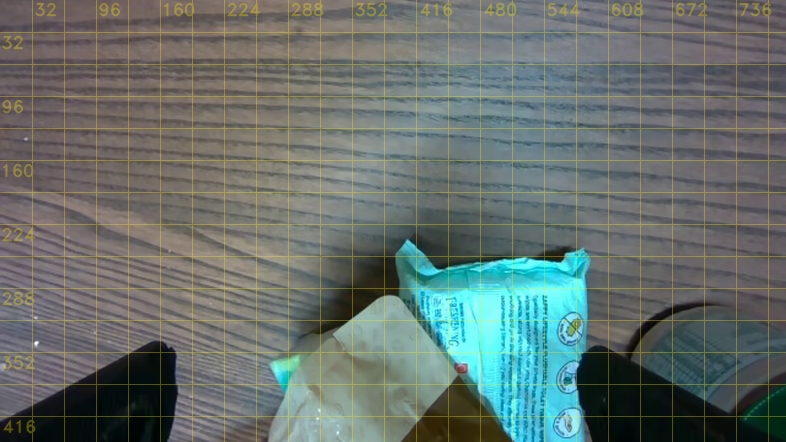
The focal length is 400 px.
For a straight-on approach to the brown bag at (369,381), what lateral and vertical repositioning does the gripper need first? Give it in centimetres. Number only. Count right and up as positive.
-0.7, -4.1

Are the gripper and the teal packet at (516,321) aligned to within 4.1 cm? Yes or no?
no

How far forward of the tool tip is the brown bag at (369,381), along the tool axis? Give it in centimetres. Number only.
3.4

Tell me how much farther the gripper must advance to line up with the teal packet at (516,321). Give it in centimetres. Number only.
4.7

